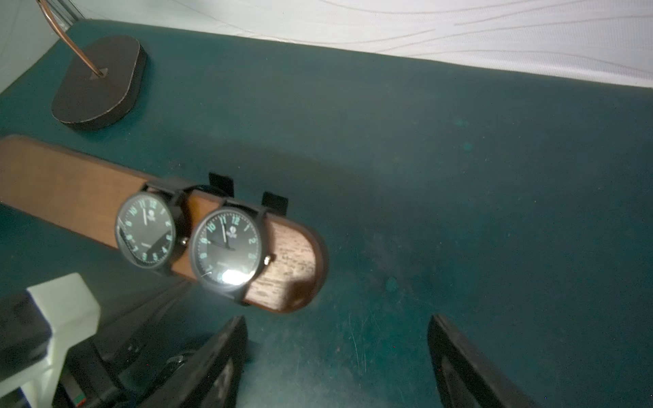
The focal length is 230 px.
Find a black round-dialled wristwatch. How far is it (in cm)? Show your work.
Location: (153, 223)
Edges: (116, 219), (188, 226)
Span in the image = √((188 − 116)² + (226 − 219)²) = 72 px
Physical span ≈ 4.1 cm
Distance from the camera = focal length × physical span / span in the image = 230 × 4.1 / 72 = 13.1 cm
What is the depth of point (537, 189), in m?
0.309
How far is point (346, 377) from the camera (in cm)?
22.7
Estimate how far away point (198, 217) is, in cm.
13.1
